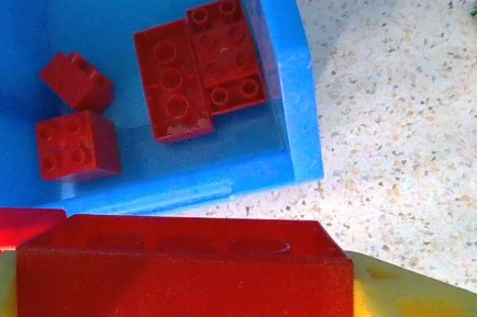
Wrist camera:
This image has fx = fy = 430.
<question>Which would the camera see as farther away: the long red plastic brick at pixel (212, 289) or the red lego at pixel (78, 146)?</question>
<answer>the red lego</answer>
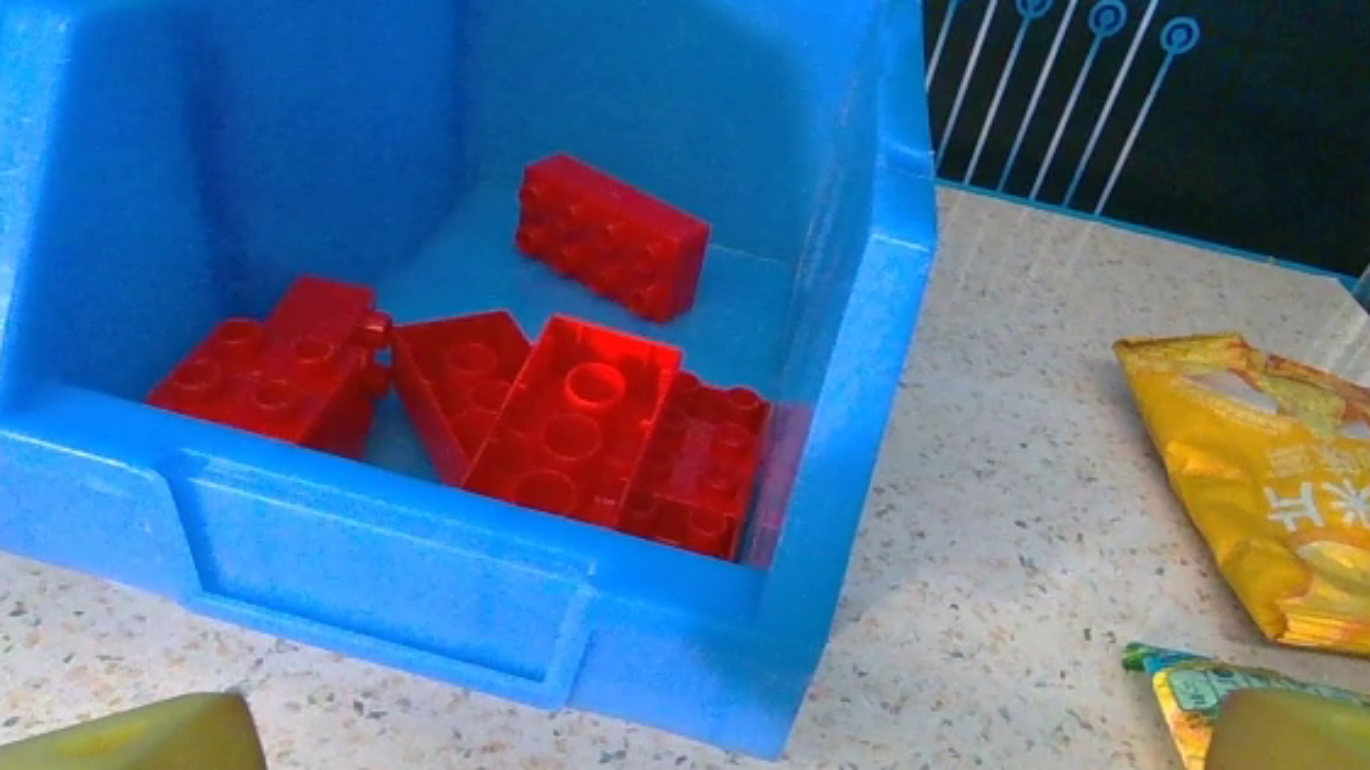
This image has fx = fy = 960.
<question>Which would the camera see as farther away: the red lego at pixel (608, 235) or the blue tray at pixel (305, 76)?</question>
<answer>the red lego</answer>
